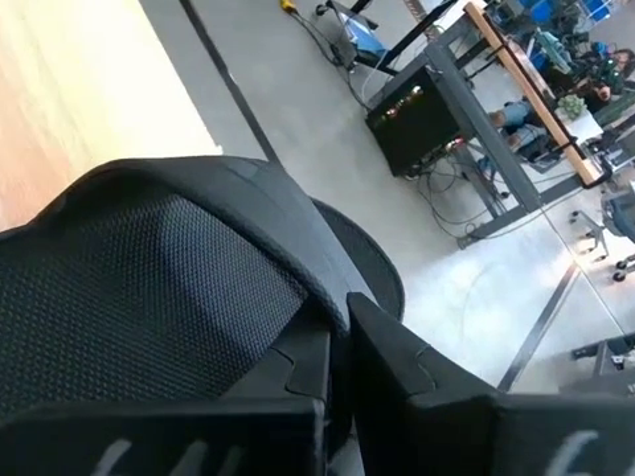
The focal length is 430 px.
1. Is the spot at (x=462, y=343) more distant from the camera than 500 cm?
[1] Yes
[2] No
[2]
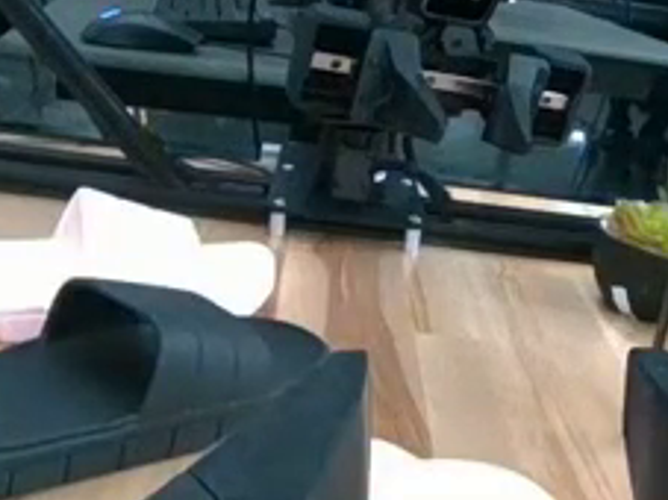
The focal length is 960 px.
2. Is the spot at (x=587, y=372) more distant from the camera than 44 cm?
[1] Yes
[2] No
[1]
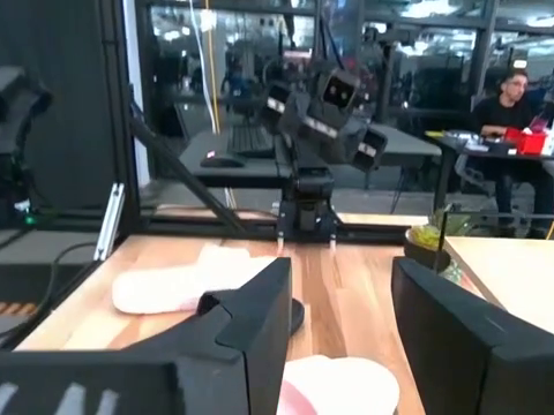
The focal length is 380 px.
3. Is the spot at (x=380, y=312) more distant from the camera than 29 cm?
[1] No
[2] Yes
[2]
